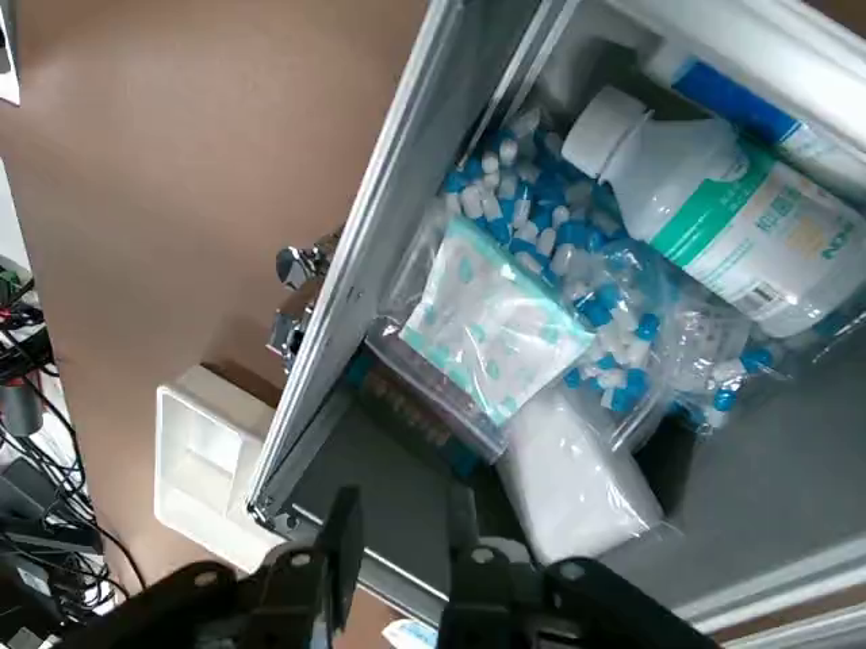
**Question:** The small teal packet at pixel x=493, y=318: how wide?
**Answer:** 2.5 inches.

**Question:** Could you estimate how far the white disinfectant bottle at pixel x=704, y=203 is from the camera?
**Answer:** 6.3 inches.

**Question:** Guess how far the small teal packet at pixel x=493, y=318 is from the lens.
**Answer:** 7.9 inches.

